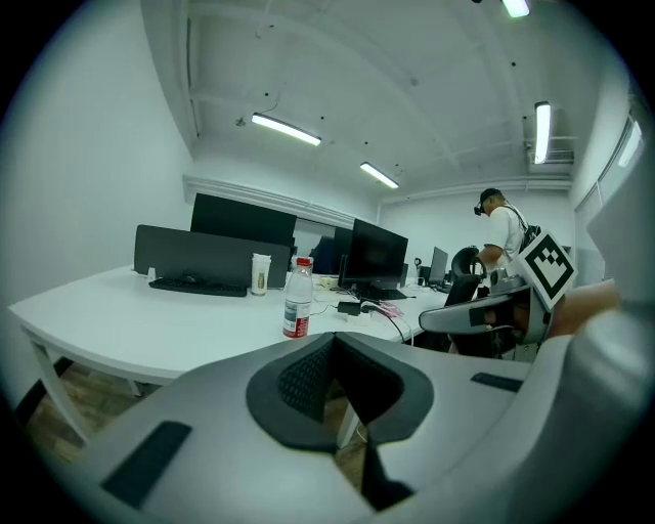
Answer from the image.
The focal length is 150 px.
Euclidean the bottle seen at [298, 300]–point [445, 162] - 14 ft.
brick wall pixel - Not in frame.
deeper of point [318, 201] and point [279, 317] - Point [318, 201].
range to point [465, 194] - 9 ft.
